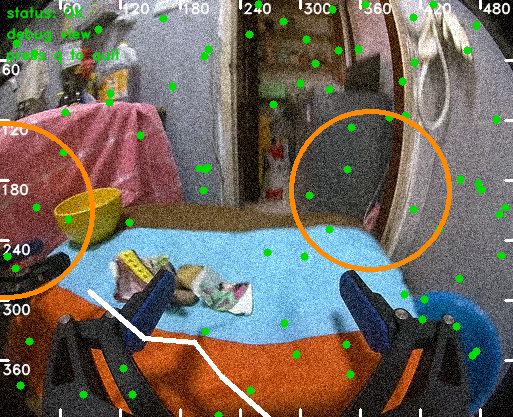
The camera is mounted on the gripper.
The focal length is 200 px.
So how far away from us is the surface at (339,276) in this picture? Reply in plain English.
It's about 6.5 inches away.

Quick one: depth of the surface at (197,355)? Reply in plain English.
It's roughly 4.6 inches from the lens.

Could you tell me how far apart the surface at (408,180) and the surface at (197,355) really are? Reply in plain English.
roughly 33.9 inches

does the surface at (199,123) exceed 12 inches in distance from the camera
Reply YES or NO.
YES

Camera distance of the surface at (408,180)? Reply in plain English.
23.9 inches from the camera.

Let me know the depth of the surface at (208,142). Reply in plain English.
Maybe 25.8 inches.

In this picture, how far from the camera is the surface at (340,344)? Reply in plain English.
The surface at (340,344) sits about 4.2 inches away.

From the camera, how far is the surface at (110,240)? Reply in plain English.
Roughly 10.0 inches.

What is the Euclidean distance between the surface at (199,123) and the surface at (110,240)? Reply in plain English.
Around 20.5 inches.

